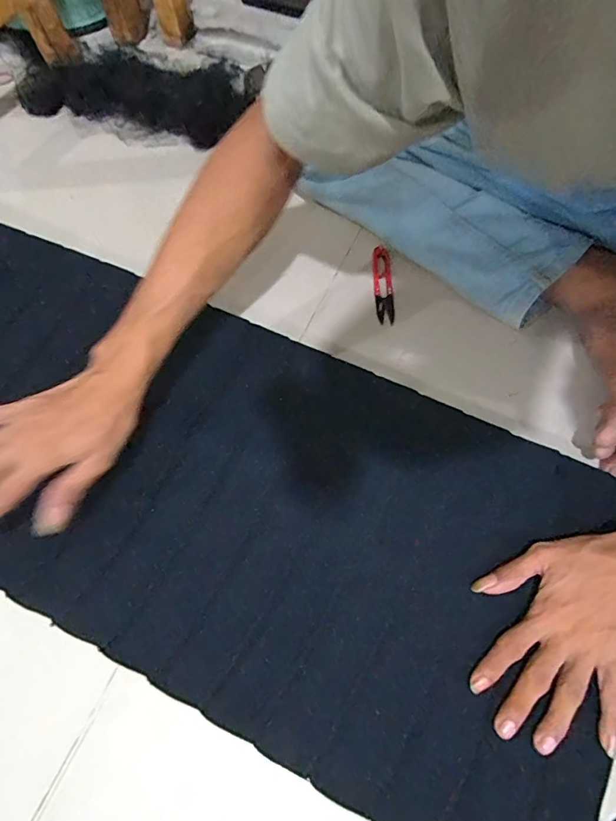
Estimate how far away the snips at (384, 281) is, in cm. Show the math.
Endpoints: (378, 246), (383, 324)
Real size ≈ 9.3 cm
Size in pixels = √((383 − 378)² + (324 − 246)²) = 78 px
Focal length ≈ 450 px
Distance = focal length × real size / size in pixels = 450 × 9.3 / 78 = 53.7 cm
